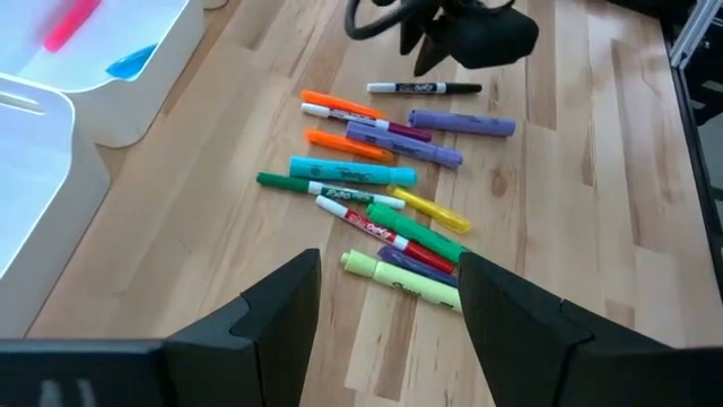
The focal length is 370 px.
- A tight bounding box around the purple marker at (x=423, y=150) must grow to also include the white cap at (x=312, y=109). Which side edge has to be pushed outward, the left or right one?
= left
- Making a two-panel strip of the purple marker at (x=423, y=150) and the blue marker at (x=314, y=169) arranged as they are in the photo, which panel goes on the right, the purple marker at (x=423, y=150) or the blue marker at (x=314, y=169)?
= the purple marker
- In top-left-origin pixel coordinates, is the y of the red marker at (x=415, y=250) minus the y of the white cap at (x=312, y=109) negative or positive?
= positive
